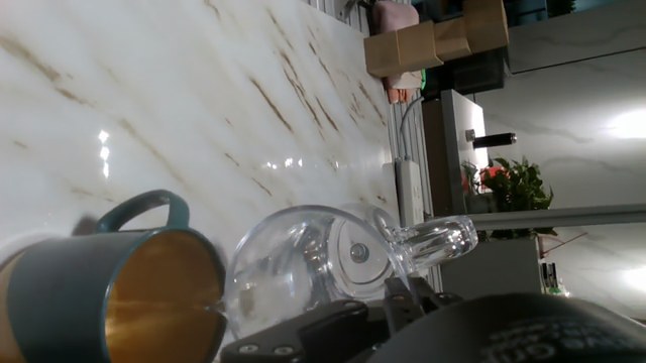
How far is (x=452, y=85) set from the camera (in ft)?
9.360

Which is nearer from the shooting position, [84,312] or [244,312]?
[84,312]

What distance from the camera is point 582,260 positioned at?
3.034 metres

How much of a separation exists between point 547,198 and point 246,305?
2165 millimetres

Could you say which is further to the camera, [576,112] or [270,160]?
[576,112]

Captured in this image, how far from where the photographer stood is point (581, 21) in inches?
131.89

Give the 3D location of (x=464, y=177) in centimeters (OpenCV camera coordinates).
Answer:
(66.2, -2.7, 223.5)

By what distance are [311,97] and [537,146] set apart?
10.398 ft

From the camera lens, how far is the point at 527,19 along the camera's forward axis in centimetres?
353.4

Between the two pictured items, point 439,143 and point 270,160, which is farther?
point 439,143

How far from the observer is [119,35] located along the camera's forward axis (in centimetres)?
34.4

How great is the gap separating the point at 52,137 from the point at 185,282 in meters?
0.127

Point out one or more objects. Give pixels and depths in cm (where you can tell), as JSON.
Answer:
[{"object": "teal cup", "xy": [61, 292], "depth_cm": 21.2}, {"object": "clear glass cup", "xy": [302, 264]}]

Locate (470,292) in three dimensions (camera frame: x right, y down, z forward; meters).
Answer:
(0.608, 0.471, 1.968)

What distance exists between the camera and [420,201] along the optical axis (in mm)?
902

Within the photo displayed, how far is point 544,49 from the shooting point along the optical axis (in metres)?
3.449

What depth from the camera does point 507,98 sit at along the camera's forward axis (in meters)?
3.505

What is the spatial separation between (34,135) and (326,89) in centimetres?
41.7
